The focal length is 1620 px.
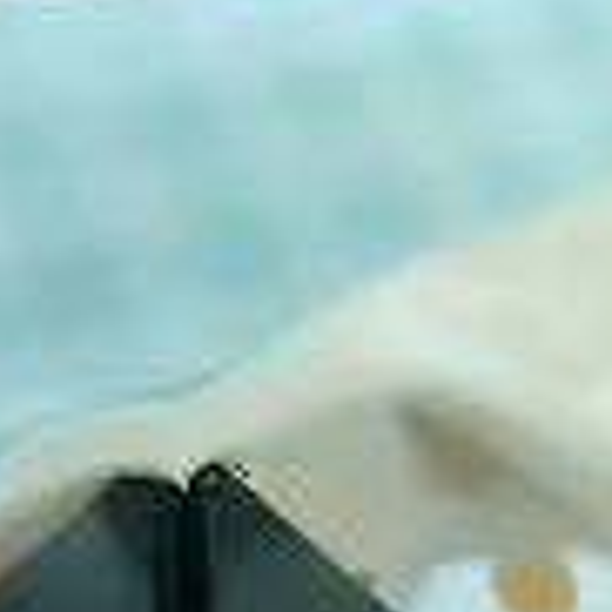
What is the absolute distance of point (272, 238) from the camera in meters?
0.734

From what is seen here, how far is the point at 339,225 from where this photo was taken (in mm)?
748

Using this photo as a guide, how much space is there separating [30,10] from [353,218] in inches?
7.13

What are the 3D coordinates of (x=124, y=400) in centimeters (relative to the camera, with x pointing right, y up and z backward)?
(-7.6, -4.0, -67.5)

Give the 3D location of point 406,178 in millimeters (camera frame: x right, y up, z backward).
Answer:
(48, 61, -772)

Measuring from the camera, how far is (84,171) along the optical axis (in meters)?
0.721

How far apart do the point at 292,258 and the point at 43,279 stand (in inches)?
4.53

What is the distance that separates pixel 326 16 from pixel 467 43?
0.246ft

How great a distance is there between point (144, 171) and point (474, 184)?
16.3 centimetres

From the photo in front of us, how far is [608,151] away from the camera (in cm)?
81.8

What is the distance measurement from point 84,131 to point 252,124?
0.081m

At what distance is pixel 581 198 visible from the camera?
2.607 feet

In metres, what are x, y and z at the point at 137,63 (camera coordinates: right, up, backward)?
(-0.079, 0.114, -0.757)

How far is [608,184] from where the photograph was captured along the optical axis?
31.79 inches

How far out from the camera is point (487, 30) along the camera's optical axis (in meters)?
0.832

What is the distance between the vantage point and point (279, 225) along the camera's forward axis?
29.07 inches

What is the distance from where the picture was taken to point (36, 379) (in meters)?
0.668
